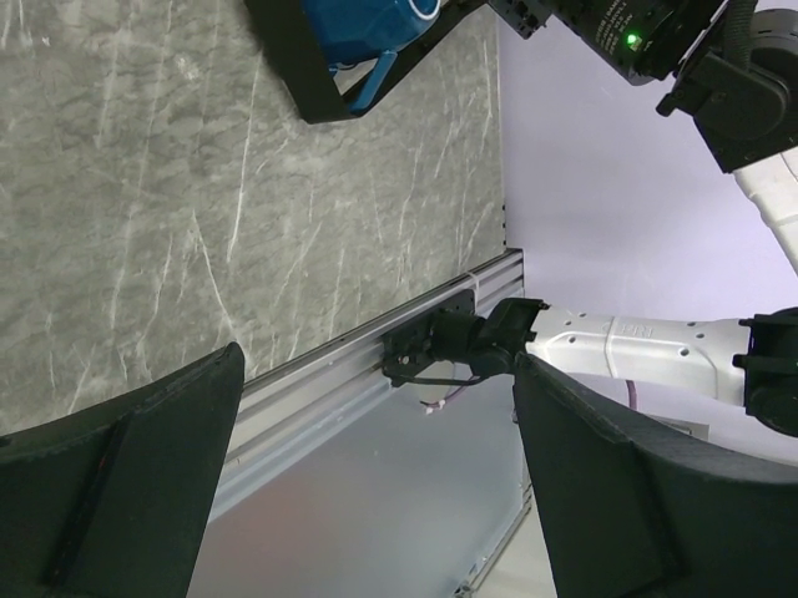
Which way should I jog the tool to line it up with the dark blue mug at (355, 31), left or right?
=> left
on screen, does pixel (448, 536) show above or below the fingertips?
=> below
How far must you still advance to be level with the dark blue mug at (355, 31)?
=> about 27.1 centimeters
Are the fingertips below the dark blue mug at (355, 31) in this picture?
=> yes
